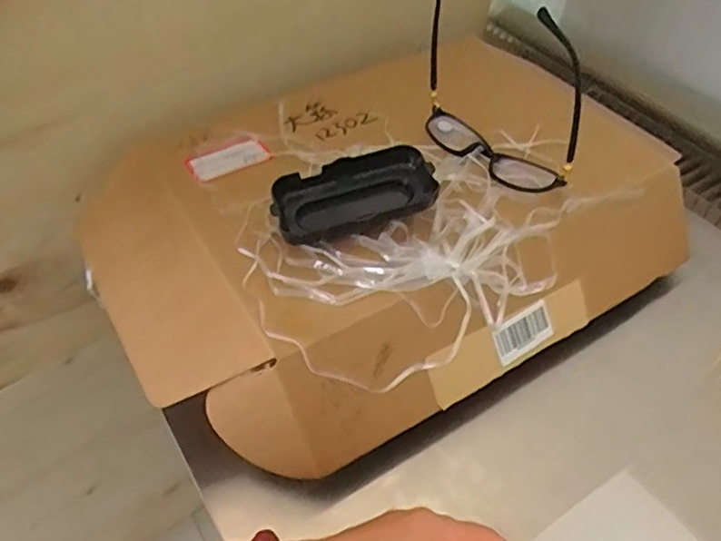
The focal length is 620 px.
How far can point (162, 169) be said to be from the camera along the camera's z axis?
1.537 feet

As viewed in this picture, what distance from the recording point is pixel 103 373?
0.748 m

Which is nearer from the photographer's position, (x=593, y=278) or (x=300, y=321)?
(x=300, y=321)

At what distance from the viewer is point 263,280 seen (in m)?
0.399

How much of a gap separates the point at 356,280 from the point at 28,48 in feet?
0.979

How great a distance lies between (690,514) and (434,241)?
23.3 cm

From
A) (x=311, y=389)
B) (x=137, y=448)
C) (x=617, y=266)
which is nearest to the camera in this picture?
(x=311, y=389)

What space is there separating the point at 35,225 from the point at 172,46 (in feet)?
0.647

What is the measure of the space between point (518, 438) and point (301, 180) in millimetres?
233

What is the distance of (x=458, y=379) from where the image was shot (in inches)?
16.51

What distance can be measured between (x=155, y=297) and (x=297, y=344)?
0.361 ft

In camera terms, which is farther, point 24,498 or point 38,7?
point 24,498

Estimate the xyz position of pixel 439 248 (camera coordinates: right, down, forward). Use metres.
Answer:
(0.052, -0.015, 0.406)

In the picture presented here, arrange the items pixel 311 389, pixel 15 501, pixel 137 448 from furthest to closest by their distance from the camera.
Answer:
pixel 137 448 > pixel 15 501 > pixel 311 389

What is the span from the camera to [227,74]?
0.544m

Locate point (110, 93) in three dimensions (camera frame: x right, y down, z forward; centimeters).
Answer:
(-20.6, -14.6, 51.4)

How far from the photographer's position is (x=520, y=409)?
450mm

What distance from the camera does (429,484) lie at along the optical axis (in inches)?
15.78

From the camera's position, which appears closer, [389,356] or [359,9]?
[389,356]

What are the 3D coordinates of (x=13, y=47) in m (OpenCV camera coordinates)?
(-0.249, -0.160, 0.447)

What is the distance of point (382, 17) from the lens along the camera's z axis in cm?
62.1

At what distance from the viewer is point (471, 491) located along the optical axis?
15.75 inches

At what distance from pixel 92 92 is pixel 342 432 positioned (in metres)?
0.341
